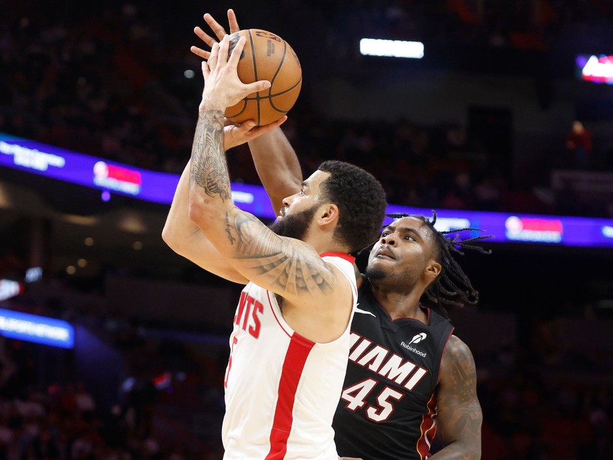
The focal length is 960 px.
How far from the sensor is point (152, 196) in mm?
16062

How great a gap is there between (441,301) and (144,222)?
536 inches

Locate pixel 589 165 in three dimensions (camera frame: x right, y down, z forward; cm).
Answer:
(595, -136, 2011)

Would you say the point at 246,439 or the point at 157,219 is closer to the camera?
the point at 246,439

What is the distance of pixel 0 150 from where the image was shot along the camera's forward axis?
14297 millimetres

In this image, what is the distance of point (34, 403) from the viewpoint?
11.3m

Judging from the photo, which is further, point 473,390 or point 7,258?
point 7,258

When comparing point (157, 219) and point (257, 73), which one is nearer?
point (257, 73)

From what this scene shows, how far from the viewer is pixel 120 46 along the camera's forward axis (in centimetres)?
1905

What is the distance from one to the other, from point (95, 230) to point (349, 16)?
7129 millimetres

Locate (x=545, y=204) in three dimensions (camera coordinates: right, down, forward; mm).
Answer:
(4507, -476, 18062)

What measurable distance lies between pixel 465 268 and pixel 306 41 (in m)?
6.11

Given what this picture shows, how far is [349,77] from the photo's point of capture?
21.5 metres

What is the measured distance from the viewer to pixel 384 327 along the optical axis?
415 centimetres

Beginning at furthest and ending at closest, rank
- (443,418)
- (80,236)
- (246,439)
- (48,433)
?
(80,236) → (48,433) → (443,418) → (246,439)

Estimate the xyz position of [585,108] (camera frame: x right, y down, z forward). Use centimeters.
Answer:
(664, -288, 2277)

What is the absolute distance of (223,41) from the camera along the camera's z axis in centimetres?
300

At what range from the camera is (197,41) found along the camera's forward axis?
1953 cm

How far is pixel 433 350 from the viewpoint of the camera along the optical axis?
4.12 m

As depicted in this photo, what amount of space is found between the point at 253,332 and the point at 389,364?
4.36ft

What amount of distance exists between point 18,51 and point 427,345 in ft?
43.6

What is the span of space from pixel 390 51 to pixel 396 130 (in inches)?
72.4

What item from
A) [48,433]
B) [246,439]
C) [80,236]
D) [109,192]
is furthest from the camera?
[80,236]
